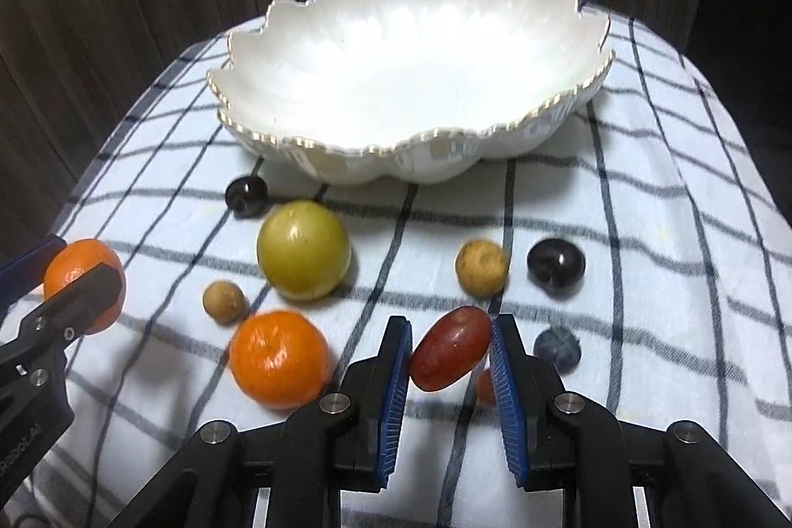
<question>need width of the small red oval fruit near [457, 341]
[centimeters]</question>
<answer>1.6 centimetres</answer>
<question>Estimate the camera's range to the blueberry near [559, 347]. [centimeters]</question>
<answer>16.2 centimetres</answer>
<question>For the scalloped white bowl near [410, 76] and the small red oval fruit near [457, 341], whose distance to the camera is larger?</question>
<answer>the scalloped white bowl</answer>
